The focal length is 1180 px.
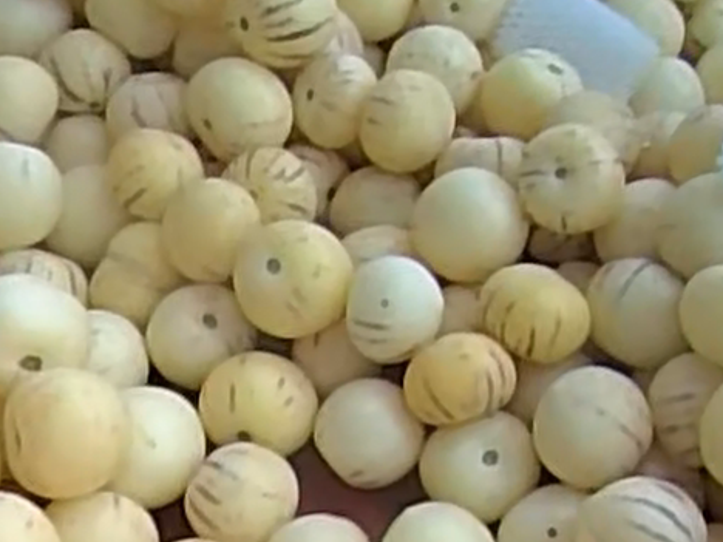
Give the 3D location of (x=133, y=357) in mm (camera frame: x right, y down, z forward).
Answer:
(-102, 39, 540)

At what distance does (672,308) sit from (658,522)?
101mm

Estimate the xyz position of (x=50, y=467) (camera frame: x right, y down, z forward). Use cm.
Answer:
(-12.1, 7.6, 46.9)

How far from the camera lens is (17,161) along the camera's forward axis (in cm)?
55.6

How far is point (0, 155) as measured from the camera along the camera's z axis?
1.824ft

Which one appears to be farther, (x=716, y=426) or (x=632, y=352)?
(x=632, y=352)

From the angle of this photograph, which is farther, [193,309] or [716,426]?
[193,309]

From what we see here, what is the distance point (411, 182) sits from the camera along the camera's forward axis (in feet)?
1.957

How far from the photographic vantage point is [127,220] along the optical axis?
1.927 ft

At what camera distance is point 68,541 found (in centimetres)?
47.0

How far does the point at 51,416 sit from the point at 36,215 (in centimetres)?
13.8

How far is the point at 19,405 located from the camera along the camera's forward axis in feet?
1.554

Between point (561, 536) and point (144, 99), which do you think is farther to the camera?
point (144, 99)

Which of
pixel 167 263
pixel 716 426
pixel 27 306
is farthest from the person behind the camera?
pixel 167 263

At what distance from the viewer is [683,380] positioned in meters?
0.474

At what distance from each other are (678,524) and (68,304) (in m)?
0.265

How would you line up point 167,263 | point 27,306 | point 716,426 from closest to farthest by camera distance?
point 716,426 → point 27,306 → point 167,263

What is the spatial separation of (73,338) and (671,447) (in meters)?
0.250

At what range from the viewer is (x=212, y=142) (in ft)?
1.979

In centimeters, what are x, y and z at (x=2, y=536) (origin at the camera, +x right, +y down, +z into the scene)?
(-12.8, 9.5, 43.3)

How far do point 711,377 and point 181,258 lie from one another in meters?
0.249

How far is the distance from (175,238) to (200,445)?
0.355ft

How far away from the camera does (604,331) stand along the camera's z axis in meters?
0.505
